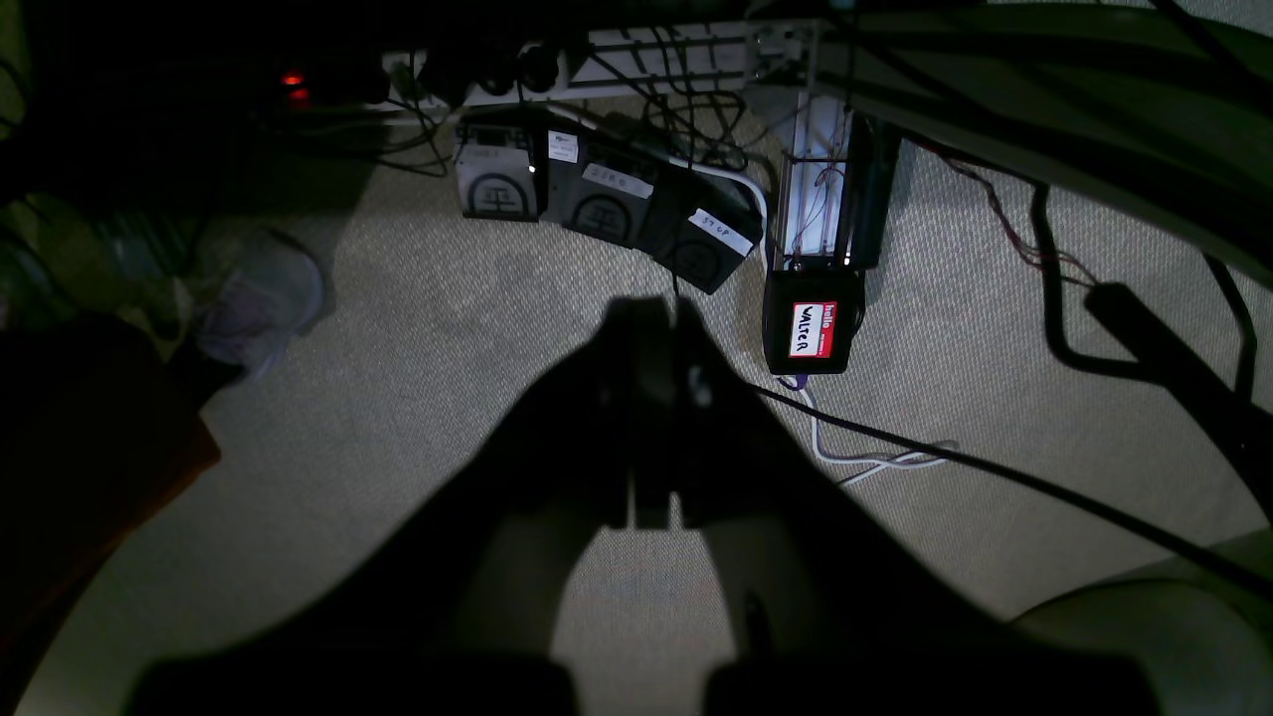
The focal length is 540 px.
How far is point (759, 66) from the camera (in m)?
0.495
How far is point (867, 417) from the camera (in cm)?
86.1
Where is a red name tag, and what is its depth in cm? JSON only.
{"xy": [812, 326], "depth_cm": 63.2}
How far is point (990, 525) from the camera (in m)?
0.985
